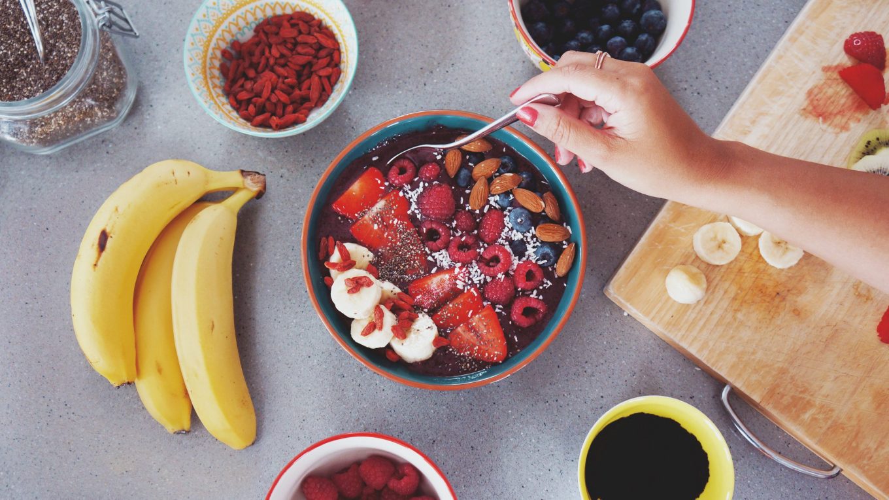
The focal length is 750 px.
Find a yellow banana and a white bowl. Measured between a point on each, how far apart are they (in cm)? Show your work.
Yellow banana: at (212, 323), depth ≈ 48.6 cm
White bowl: at (351, 453), depth ≈ 47.2 cm
Difference across the image ≈ 12.2 cm
Depth difference = 48.6 − 47.2 = 1.4 cm
Straight-line distance = √(difference across the image² + depth difference²) = √(12.2² + 1.4²) = 12.3 cm
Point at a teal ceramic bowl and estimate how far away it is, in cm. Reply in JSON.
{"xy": [344, 324], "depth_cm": 48.4}
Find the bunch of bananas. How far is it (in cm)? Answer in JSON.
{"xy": [167, 296], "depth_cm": 51.0}
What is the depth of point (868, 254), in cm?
41.1
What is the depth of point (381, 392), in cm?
51.6
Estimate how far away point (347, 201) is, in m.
0.483
